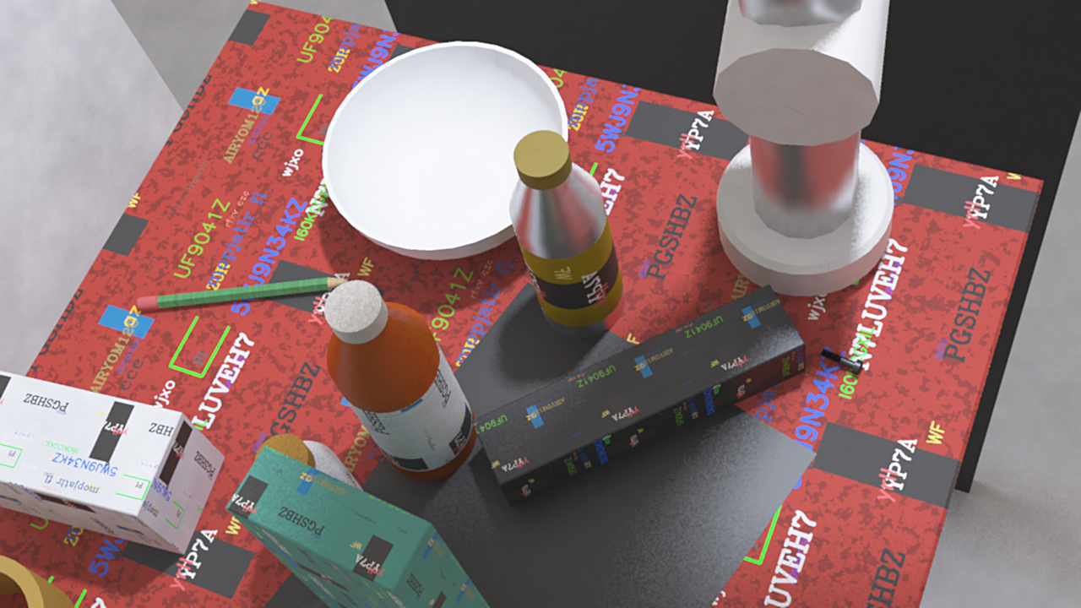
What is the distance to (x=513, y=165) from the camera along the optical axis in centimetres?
93.2

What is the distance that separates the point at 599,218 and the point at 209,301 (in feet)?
0.970

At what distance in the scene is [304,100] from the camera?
0.995 m

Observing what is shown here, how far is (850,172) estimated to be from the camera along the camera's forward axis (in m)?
0.793

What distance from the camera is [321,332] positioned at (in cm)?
90.1

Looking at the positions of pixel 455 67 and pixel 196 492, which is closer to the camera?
pixel 196 492

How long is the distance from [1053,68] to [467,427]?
51.1 centimetres

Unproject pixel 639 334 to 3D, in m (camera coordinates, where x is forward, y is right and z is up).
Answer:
(0.862, 0.062, -0.019)

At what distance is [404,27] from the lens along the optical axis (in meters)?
1.293

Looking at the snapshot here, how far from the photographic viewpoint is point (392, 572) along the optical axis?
0.629m

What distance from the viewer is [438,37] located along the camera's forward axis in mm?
1286

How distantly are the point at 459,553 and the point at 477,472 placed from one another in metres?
0.051

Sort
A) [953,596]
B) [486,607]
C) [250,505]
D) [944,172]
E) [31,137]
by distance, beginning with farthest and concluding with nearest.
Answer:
1. [953,596]
2. [31,137]
3. [944,172]
4. [486,607]
5. [250,505]

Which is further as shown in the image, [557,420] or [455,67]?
[455,67]

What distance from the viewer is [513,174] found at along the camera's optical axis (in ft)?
3.046

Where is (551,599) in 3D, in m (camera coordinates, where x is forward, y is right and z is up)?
(0.791, 0.006, -0.168)

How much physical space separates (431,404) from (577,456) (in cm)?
9.4
